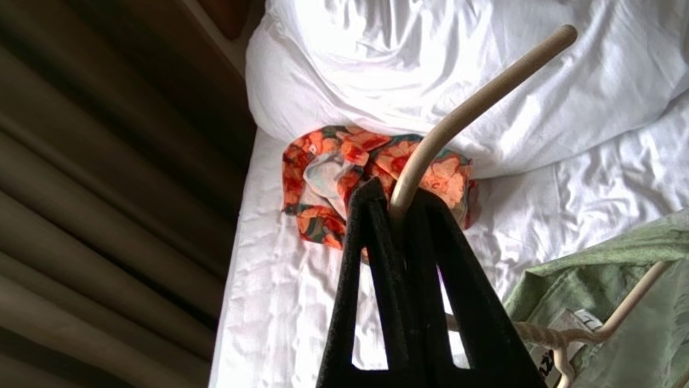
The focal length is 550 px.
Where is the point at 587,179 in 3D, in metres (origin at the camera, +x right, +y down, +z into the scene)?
(0.378, -0.022, 0.840)

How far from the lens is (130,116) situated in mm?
1814

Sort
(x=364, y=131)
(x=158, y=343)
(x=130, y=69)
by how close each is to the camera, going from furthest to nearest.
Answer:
(x=130, y=69) > (x=158, y=343) > (x=364, y=131)

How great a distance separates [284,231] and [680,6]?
0.781 metres

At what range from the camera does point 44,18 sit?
1673mm

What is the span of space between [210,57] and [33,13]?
54.9 centimetres

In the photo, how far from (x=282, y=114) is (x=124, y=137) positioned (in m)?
0.806

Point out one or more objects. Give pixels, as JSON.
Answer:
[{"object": "cream hanger", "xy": [628, 304]}]

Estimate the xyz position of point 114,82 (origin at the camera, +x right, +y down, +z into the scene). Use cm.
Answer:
(-74.3, -35.7, 179.9)

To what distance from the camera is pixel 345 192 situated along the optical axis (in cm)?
94.2

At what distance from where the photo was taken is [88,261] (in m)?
1.525

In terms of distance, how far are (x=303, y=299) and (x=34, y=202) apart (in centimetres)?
89.6

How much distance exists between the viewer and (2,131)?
4.802ft

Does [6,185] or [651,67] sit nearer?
[651,67]

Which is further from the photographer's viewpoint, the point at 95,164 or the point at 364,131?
the point at 95,164

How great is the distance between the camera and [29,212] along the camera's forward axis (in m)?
1.446

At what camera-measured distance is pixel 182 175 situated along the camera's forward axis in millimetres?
1914

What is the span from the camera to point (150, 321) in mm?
1629
